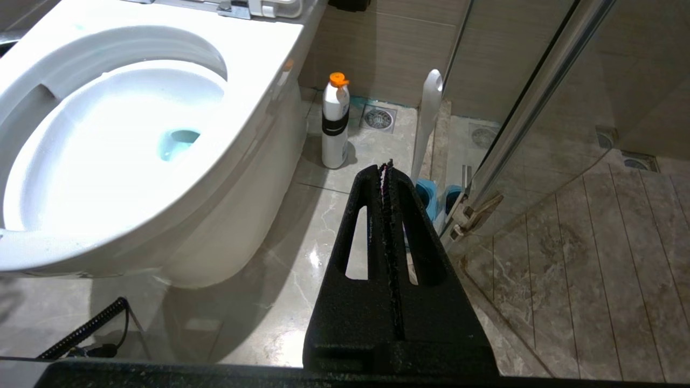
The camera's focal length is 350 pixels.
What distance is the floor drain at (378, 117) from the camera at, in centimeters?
103.9 cm.
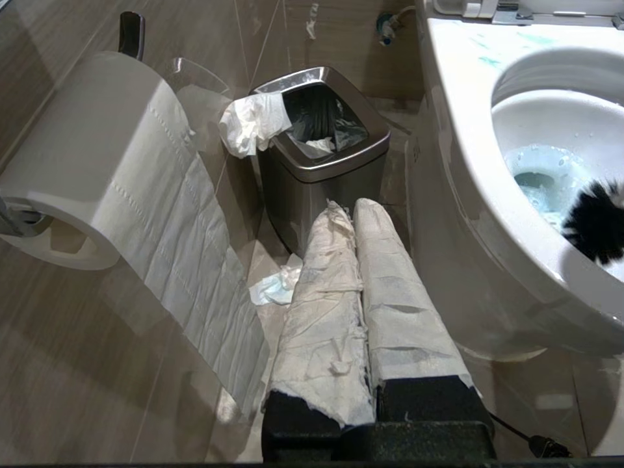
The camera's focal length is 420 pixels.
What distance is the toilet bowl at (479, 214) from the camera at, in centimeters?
45.4 cm.
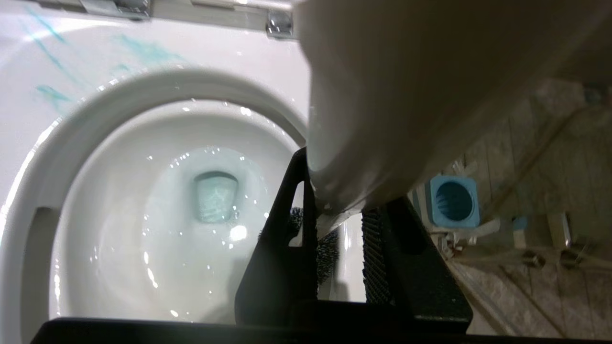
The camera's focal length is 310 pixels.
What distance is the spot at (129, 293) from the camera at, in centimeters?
36.1 cm.
